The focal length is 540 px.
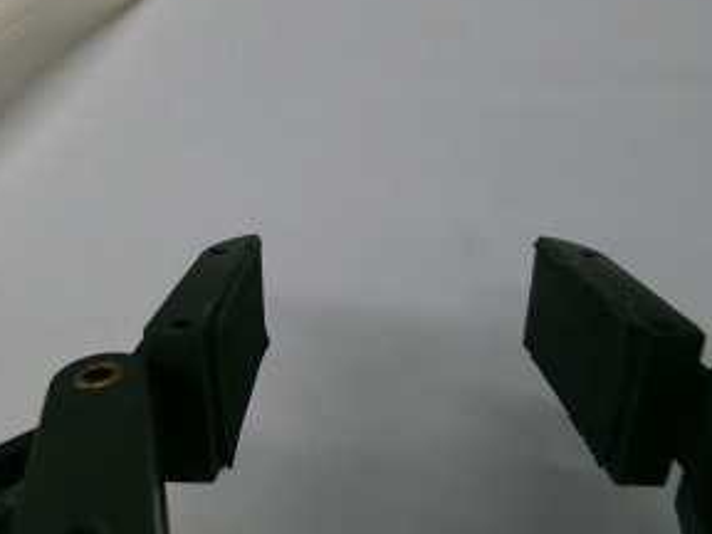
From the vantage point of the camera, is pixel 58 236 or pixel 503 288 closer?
pixel 503 288

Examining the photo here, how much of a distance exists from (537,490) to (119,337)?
115 millimetres

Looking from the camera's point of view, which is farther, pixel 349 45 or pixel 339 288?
pixel 349 45

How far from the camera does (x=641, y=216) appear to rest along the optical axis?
148 millimetres

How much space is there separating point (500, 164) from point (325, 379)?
0.088 meters

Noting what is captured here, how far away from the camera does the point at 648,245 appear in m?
0.141

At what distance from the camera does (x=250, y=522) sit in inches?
4.56

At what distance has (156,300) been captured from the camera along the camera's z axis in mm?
159

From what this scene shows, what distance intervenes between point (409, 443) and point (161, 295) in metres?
0.086

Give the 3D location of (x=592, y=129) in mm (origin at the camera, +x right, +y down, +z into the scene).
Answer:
(75, -44, 171)

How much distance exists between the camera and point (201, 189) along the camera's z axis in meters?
0.186

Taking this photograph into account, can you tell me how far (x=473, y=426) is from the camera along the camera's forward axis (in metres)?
0.121

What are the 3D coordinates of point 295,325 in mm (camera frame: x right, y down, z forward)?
(-16, 16, 145)

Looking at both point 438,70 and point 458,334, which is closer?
point 458,334

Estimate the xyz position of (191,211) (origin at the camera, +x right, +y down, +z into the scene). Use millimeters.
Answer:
(-55, -19, 180)

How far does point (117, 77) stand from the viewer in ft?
0.796

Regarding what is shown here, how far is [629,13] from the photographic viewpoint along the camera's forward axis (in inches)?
8.15

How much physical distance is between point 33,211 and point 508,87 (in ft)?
0.584

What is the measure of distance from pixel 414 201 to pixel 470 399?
0.215 feet

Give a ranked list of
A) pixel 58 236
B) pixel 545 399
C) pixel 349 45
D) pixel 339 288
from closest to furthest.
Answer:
1. pixel 545 399
2. pixel 339 288
3. pixel 58 236
4. pixel 349 45

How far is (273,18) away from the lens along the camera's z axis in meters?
0.252

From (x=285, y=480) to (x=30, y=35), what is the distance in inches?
9.42

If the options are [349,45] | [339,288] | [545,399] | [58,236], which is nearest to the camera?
[545,399]
